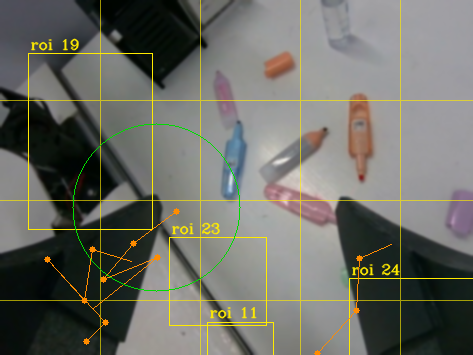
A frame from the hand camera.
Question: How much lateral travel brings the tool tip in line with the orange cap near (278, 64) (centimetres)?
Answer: 3.2 to the right

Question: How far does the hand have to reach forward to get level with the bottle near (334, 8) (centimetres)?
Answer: 30.7

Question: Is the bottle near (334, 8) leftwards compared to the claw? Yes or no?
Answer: no

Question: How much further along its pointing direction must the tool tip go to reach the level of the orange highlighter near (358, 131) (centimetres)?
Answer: 19.0

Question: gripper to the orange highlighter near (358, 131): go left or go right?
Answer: right

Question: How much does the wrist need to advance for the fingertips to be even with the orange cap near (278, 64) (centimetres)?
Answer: 31.6

